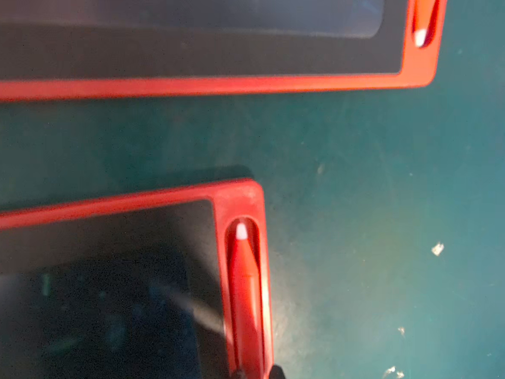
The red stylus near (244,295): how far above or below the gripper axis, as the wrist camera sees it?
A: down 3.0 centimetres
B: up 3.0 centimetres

B

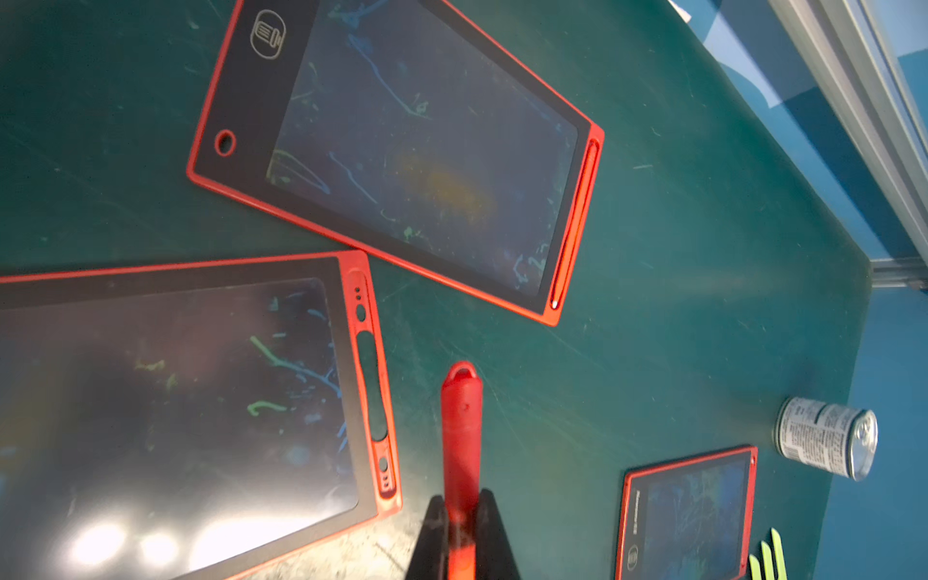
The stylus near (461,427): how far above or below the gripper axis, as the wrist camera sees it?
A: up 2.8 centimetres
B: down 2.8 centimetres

A

